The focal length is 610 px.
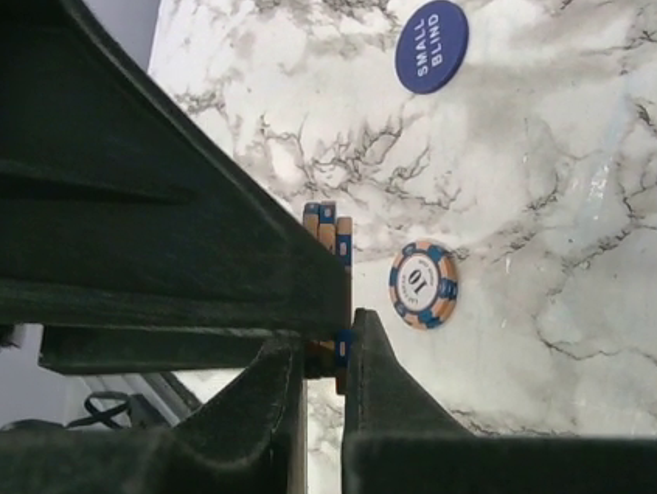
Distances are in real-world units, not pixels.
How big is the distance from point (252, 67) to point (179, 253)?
0.37m

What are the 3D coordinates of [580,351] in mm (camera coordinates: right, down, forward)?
(98, 41, 232)

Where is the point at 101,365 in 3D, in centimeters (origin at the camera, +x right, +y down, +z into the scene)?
(-5.7, 3.0, 15.7)

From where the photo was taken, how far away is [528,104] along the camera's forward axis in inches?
10.29

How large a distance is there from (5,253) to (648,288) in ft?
0.66

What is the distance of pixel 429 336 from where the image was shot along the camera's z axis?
0.970 ft

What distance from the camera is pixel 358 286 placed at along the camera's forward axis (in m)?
0.34

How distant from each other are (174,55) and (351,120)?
0.29 m

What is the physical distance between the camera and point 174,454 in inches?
1.49

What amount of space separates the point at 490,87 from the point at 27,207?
220 mm

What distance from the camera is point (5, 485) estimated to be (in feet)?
0.11

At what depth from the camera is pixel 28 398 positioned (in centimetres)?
71.0

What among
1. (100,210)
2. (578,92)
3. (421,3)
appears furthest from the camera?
(421,3)

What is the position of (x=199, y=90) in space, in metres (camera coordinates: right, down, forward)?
(-0.110, -0.134, 0.528)

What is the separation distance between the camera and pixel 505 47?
27.4 cm

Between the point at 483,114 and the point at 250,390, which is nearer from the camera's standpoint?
the point at 250,390

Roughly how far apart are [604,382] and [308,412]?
17.6 centimetres

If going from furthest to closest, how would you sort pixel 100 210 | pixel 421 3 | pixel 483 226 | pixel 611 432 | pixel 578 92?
pixel 421 3 → pixel 483 226 → pixel 578 92 → pixel 611 432 → pixel 100 210

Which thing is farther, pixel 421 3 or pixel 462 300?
pixel 421 3

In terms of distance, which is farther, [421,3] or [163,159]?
[421,3]

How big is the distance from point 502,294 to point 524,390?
0.137 ft

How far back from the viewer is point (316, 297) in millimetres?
120

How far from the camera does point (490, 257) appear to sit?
27.1 cm
